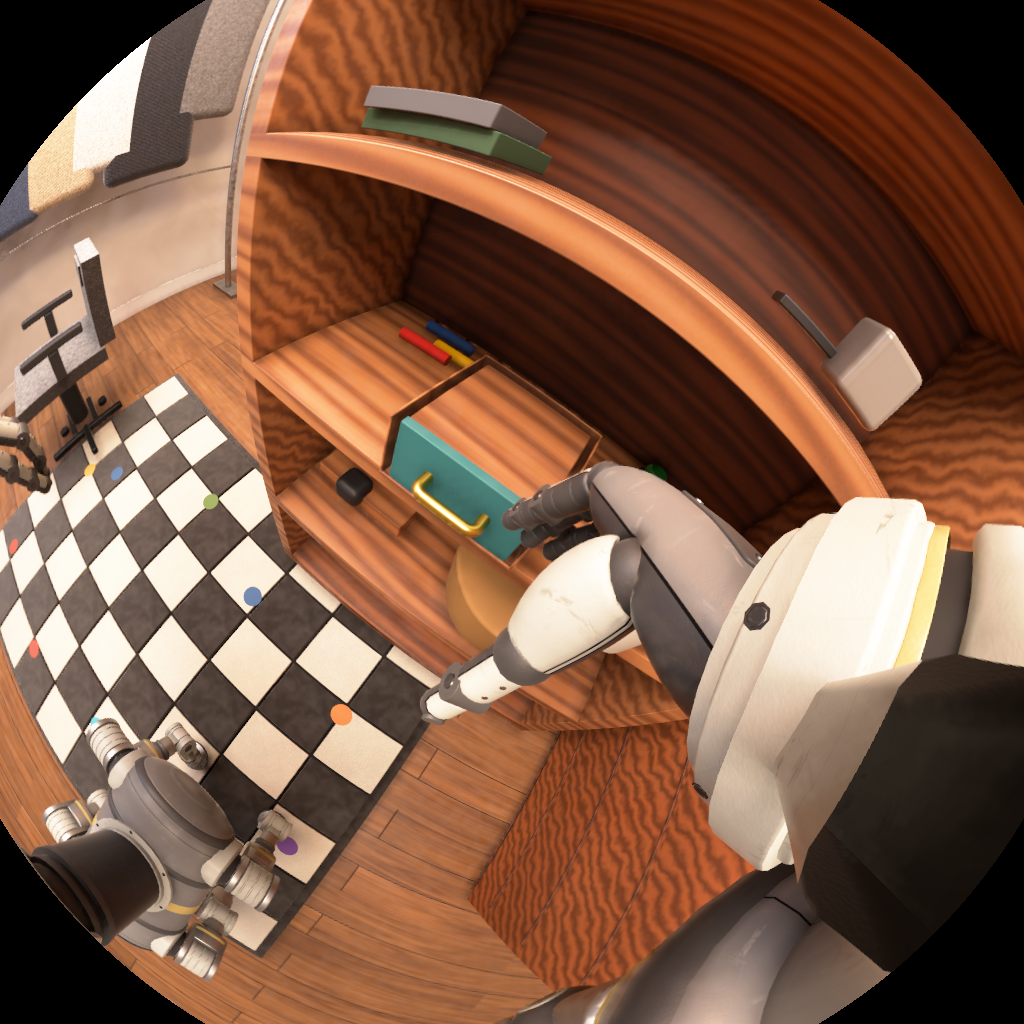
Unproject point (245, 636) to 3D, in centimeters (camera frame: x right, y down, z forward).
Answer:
(-86.1, 40.2, 89.1)

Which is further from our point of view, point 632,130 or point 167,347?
point 167,347

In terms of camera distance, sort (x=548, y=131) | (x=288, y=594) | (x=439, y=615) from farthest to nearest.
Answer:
1. (x=288, y=594)
2. (x=439, y=615)
3. (x=548, y=131)

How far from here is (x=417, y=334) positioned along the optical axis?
0.630 meters

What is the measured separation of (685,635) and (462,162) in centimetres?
34.6

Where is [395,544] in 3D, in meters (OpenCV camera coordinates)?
(-0.291, 0.081, 0.866)

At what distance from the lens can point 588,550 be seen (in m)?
0.080

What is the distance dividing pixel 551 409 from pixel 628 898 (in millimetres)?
932

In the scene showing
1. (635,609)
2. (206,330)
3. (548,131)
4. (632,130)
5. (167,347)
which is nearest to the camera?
(635,609)

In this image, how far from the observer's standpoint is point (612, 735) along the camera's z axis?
2.911 ft

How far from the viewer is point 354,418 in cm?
49.3

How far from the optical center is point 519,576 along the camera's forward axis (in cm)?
48.0

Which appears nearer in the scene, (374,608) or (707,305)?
(707,305)

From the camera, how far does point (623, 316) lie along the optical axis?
1.816ft

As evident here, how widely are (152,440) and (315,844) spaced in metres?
1.696

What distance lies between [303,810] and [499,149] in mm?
1467

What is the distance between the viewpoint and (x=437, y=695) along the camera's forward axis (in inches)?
4.28

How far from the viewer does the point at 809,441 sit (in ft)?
0.657

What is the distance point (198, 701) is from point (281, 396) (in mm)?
1008

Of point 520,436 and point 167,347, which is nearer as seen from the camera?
point 520,436

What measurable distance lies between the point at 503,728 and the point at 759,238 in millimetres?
1474

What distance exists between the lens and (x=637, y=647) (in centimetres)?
47.9

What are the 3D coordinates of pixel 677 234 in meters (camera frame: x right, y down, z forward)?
(0.266, -0.445, 0.413)
